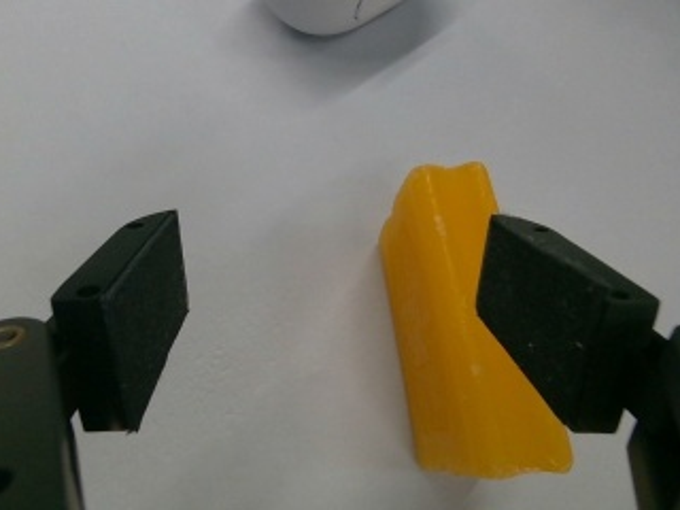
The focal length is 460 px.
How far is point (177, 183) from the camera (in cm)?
23.7
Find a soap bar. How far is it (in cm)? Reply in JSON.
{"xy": [491, 434], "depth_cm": 13.4}
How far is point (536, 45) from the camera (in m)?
0.293
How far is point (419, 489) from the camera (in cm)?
18.8
